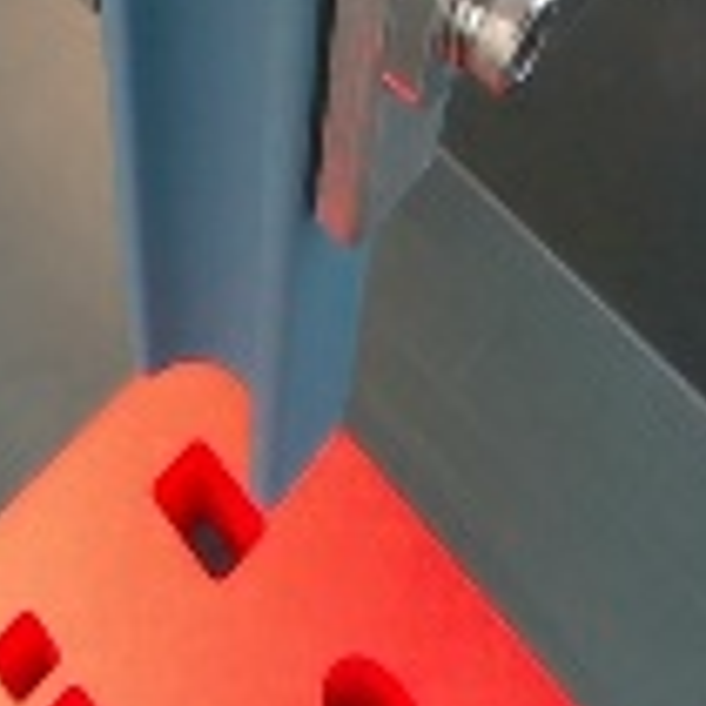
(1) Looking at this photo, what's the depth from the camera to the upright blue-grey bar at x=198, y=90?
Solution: approximately 154 mm
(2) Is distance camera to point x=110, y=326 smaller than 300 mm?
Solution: nope
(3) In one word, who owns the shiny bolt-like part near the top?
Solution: Unknown
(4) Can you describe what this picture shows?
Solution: It is a blurry close-up of an upright metal-looking bar meeting a flat plate with several openings cut into it, with another flat piece and a shiny bolt-like part to the right.
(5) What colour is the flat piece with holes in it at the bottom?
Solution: Bright orange-red
